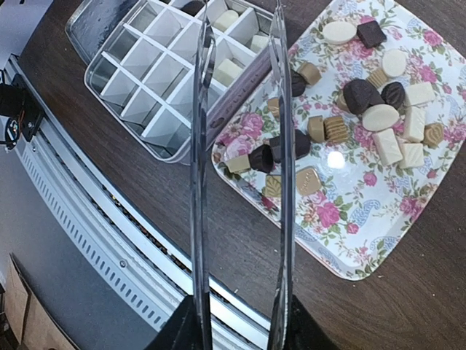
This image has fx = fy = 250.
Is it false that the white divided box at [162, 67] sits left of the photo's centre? no
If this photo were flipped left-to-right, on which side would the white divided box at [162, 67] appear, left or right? right
